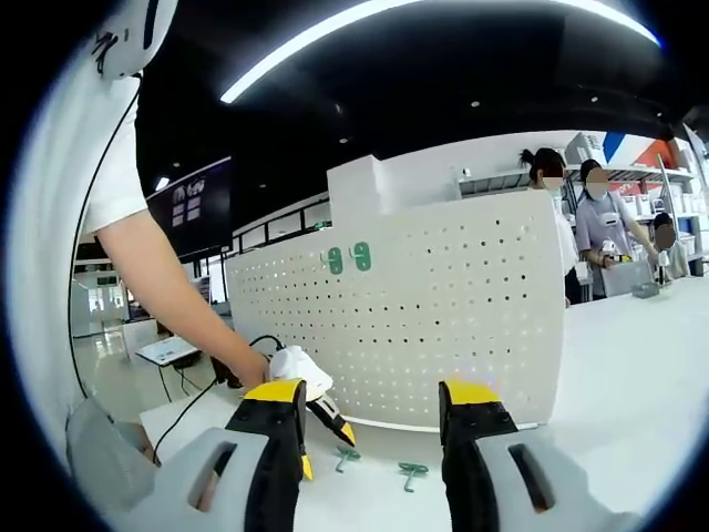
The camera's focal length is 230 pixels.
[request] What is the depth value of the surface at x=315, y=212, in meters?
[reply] Looks like 4.083 m.
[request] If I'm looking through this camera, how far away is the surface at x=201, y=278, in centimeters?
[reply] Looks like 75.1 cm.
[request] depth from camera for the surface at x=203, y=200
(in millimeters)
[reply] About 663 mm.
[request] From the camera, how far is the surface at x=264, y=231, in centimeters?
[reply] The camera is 454.7 cm from the surface at x=264, y=231.
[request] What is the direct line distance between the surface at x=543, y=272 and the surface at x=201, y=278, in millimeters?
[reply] They're about 1021 mm apart.
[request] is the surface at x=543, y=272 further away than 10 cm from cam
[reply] yes
